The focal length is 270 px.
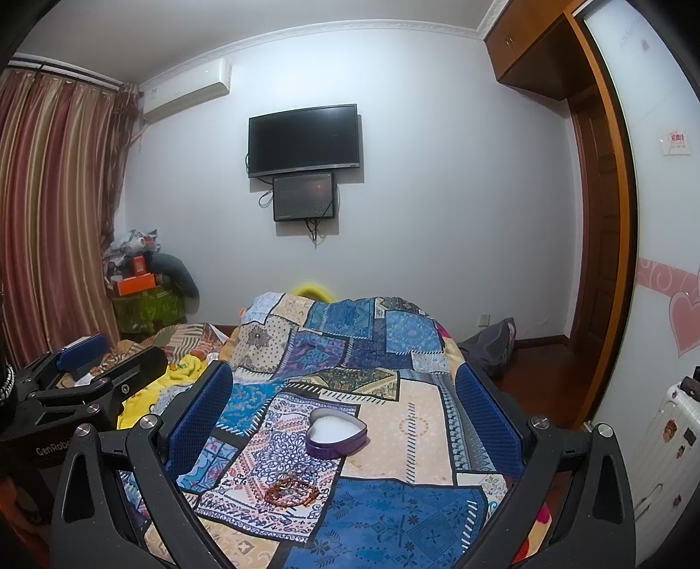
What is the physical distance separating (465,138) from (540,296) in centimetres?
126.5

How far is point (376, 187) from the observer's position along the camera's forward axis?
1.585m

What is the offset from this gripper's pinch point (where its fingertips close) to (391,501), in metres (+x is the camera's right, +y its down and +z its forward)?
(0.060, 0.220, 0.120)

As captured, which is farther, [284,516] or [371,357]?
[371,357]

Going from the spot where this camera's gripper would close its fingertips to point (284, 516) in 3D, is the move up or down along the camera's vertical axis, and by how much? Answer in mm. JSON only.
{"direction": "down", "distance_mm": 233}

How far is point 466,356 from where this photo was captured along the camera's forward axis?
4.742 feet

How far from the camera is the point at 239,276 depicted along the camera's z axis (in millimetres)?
1811

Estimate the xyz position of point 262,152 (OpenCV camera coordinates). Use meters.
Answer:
(-0.499, -0.873, 1.520)

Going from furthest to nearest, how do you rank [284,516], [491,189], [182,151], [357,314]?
[182,151] > [491,189] > [357,314] > [284,516]

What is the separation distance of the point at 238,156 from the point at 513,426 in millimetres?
1983

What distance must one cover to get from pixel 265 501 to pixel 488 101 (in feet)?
7.303

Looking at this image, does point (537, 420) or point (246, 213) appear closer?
point (537, 420)

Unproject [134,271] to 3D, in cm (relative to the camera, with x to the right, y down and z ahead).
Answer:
(-133.6, -11.8, 137.7)

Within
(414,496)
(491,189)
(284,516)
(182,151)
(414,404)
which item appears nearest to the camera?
(284,516)

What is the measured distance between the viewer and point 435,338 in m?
0.884

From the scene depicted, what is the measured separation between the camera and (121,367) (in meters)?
0.101

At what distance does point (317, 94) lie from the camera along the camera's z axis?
1.467 meters

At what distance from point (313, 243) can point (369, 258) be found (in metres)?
0.366

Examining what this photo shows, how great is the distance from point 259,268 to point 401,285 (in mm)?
955

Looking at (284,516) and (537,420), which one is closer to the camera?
(537,420)

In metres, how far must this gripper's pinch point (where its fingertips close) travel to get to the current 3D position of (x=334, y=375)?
0.471

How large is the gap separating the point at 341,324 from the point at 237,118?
5.366 feet

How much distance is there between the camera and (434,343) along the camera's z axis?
34.05 inches

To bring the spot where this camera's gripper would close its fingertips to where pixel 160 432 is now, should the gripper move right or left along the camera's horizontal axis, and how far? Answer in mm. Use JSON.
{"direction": "left", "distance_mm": 59}

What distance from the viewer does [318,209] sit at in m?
1.581

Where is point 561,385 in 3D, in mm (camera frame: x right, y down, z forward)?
(1419, 618, 1216)

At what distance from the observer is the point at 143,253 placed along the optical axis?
145.3cm
